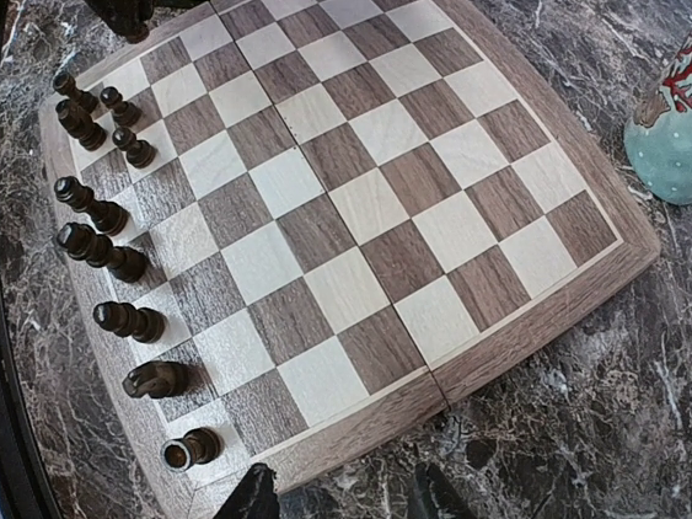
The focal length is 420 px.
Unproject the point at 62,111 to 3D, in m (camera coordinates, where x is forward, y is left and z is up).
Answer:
(0.182, 0.153, 0.081)

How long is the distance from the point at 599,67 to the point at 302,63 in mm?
215

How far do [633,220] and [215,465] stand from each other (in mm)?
239

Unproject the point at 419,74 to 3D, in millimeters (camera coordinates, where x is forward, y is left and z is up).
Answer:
(214, -40, 101)

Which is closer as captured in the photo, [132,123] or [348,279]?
[348,279]

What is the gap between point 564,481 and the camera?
0.597 feet

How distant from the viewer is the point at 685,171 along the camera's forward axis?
0.611ft

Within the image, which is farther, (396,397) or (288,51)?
(288,51)

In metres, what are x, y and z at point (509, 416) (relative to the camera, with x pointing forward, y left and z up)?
(0.193, -0.083, -0.079)

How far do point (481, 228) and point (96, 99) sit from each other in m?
0.242

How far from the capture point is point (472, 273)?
0.608 feet

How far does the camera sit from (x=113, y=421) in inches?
7.76

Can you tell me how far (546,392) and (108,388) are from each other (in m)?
0.222

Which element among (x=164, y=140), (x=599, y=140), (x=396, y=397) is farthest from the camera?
(x=599, y=140)

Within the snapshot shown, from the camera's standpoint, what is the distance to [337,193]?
199mm

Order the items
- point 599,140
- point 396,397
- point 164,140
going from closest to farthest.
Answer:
point 396,397, point 164,140, point 599,140

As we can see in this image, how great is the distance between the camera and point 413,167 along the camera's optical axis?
0.656 ft

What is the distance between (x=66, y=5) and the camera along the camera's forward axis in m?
0.294

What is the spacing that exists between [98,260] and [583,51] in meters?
0.337

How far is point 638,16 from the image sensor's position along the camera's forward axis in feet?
0.879

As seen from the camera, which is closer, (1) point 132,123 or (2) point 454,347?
(2) point 454,347

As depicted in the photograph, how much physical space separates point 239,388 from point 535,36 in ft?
0.981

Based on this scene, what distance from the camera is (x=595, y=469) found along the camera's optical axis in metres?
0.182
